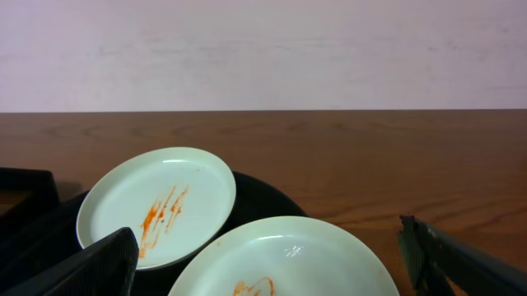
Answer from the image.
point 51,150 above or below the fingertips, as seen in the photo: above
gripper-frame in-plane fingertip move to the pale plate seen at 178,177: left: 4.6 inches; down: 4.7 inches
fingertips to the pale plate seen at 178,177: 11.7 inches
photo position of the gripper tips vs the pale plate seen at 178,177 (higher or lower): lower
